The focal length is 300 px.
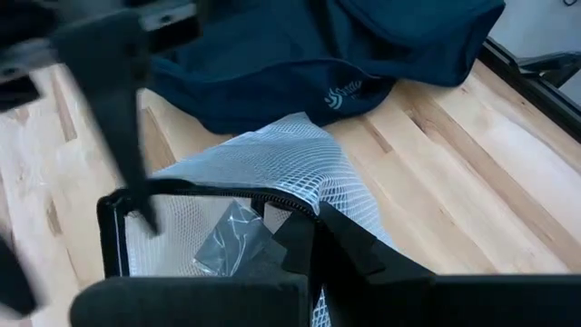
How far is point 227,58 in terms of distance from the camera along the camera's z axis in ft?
1.278

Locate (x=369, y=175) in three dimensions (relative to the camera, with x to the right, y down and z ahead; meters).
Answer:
(0.089, 0.012, 0.326)

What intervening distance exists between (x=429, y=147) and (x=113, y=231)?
0.326 meters

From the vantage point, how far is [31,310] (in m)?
0.099

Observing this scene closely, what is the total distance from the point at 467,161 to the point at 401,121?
0.085 metres

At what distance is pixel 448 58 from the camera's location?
361mm

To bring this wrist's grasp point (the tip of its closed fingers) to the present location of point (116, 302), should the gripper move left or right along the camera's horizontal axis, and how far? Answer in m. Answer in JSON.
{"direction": "left", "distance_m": 0.031}

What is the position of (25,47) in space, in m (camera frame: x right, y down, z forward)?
(-0.097, -0.043, 0.108)

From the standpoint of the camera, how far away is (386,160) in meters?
0.334

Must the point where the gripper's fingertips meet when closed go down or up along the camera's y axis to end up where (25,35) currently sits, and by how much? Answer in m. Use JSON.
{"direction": "up", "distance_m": 0.065}

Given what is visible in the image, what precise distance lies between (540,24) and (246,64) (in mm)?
402

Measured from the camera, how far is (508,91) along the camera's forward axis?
372 mm

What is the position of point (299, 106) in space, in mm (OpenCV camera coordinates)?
(11, -62, 315)

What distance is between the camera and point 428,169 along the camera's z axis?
0.328 m

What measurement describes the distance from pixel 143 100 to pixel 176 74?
0.419ft

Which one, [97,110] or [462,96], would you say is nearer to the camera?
[97,110]

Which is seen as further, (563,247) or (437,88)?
(437,88)

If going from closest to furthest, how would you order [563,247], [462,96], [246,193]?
[246,193] < [563,247] < [462,96]

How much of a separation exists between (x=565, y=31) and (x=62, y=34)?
1.797 ft

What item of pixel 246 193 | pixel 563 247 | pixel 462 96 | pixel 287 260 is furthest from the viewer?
pixel 462 96

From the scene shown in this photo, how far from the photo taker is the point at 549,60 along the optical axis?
34.6cm

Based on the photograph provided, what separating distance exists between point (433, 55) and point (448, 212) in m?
0.184

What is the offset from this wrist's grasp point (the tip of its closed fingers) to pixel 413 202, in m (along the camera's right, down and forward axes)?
(0.122, 0.021, 0.203)

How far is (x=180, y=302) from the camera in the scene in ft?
0.113

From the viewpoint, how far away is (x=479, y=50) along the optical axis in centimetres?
38.5

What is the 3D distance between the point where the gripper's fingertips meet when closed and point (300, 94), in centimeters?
21.4
